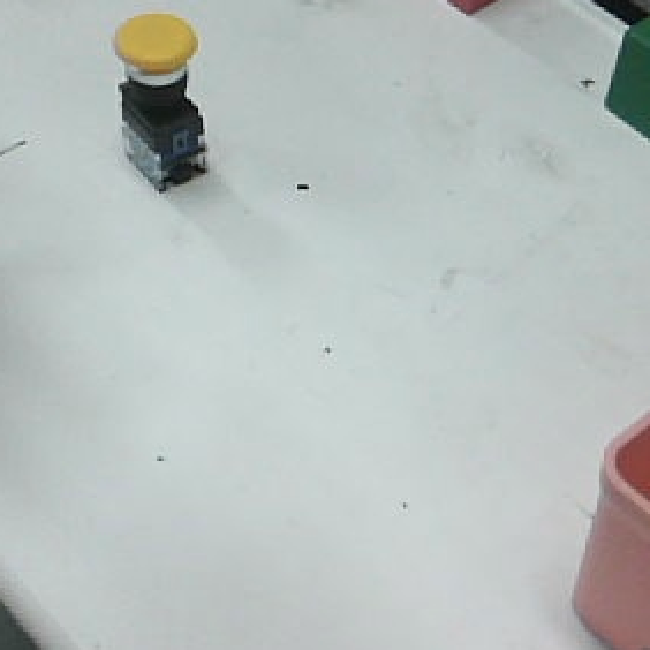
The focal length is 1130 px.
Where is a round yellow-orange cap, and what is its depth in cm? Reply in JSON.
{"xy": [153, 42], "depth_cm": 51.7}
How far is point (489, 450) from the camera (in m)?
0.501
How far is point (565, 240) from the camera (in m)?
0.574
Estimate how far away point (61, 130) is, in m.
0.592
